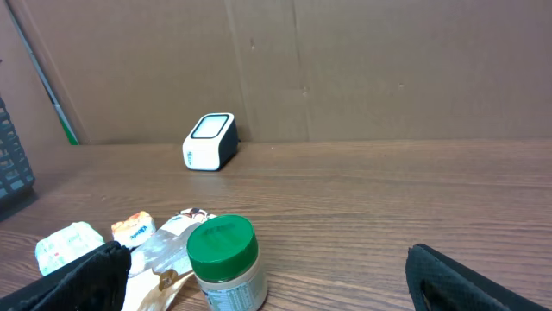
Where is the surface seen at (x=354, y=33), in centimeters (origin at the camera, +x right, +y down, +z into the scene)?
(15.3, -22.7, 52.4)

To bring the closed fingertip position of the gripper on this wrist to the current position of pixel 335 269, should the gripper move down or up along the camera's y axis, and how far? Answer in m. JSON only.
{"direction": "down", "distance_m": 0.094}

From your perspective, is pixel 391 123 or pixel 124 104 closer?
pixel 391 123

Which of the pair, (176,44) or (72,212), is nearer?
(72,212)

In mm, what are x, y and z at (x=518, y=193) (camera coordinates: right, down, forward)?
(333, 54, 376)

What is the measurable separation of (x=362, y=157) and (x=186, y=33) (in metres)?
0.477

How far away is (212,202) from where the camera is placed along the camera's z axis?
1.568 ft

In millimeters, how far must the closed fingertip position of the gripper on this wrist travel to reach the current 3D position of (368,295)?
233

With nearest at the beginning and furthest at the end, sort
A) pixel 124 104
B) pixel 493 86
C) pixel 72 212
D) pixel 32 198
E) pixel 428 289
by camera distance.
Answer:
pixel 428 289
pixel 493 86
pixel 72 212
pixel 32 198
pixel 124 104

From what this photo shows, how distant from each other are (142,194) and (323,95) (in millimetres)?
418

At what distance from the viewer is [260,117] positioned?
0.670 metres

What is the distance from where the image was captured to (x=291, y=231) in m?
0.381

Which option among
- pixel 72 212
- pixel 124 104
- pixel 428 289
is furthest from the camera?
pixel 124 104

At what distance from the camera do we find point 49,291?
6.2 cm

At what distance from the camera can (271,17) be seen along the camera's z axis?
56.2 cm

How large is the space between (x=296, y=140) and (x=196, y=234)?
0.427 m

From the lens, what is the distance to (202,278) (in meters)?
0.250

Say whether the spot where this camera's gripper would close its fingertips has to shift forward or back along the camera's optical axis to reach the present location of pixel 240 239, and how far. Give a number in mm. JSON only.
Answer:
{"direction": "forward", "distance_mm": 164}

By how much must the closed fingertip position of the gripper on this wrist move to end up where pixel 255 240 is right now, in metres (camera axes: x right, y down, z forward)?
(-0.017, 0.048, 0.174)

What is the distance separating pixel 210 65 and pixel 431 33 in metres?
0.456

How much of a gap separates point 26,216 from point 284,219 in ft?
1.682

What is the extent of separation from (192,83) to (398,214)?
55.0cm

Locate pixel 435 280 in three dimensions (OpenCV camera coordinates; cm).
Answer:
(4.7, 3.7, 8.1)

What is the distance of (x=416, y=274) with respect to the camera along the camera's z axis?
0.091m

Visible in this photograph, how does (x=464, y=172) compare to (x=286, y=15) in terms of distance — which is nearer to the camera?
(x=464, y=172)

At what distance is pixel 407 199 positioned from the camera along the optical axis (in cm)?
40.4

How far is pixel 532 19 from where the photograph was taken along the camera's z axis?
43.5cm
